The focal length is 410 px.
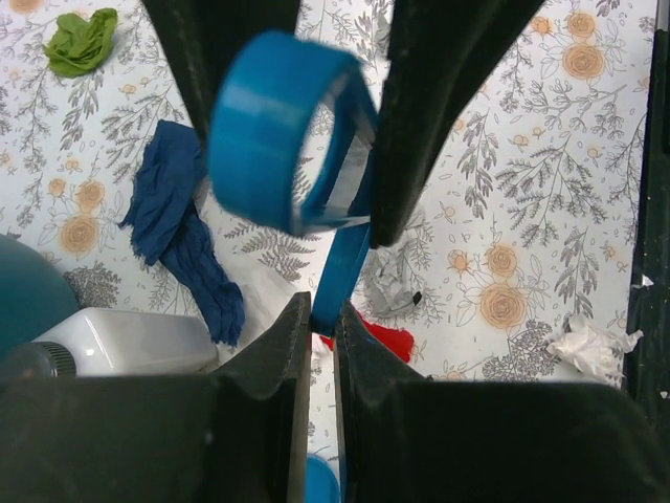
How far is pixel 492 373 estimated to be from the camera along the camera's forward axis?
0.357 meters

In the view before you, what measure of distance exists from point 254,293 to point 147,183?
5.95 inches

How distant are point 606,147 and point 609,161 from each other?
1.5 centimetres

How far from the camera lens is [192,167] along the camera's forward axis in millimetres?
384

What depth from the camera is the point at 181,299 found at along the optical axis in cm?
38.7

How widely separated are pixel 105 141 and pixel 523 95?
0.427 meters

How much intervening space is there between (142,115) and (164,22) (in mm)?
412

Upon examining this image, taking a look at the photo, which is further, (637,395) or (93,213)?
(93,213)

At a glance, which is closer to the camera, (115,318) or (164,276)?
(115,318)

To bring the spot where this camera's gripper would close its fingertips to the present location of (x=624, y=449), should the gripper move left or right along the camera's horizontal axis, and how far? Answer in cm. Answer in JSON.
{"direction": "right", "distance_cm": 2.4}

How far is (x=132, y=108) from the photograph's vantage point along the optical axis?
0.427 m

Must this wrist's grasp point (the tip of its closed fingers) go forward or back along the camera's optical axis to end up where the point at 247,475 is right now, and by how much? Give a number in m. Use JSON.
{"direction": "back", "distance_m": 0.094}

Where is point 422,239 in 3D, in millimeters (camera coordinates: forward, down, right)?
(382, -15, 89)

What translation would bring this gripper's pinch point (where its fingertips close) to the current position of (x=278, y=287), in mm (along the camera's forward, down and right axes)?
(230, 12, -43)

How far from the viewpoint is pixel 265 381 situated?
7.4 centimetres

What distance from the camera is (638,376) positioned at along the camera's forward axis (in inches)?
13.81

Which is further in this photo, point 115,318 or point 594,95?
point 594,95

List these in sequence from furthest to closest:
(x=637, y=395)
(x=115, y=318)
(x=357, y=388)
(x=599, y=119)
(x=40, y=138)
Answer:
1. (x=40, y=138)
2. (x=599, y=119)
3. (x=637, y=395)
4. (x=115, y=318)
5. (x=357, y=388)

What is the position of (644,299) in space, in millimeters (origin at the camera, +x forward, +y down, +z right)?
(363, 39, 284)

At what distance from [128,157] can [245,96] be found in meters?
0.415

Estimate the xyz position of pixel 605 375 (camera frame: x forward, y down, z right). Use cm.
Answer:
(34.6, 10.2, 23.8)

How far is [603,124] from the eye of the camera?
1.283ft

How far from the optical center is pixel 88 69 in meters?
0.430

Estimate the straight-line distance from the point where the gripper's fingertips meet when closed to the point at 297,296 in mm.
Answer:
11

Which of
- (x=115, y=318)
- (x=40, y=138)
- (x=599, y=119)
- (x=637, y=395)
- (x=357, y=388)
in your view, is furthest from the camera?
(x=40, y=138)

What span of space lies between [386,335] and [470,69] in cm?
30.4

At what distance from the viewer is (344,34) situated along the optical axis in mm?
426
